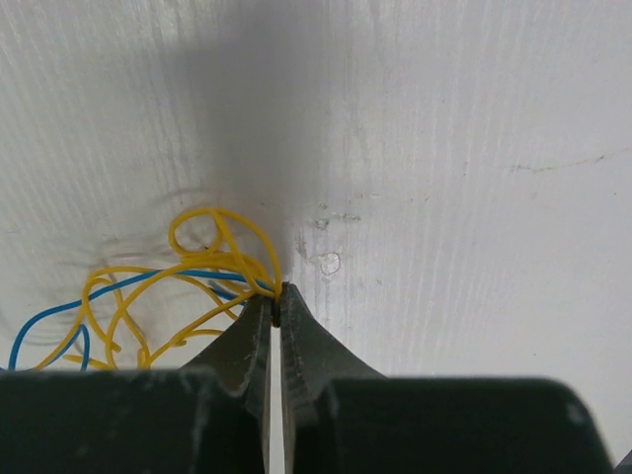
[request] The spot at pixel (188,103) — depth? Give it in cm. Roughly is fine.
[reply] 12 cm
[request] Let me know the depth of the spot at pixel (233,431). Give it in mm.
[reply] 46 mm
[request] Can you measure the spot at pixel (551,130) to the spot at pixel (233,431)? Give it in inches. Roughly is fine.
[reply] 5 in
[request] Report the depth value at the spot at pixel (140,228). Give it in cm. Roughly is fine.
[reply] 14 cm
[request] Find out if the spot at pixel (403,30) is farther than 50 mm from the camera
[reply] Yep
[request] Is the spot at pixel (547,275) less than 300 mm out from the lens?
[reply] Yep
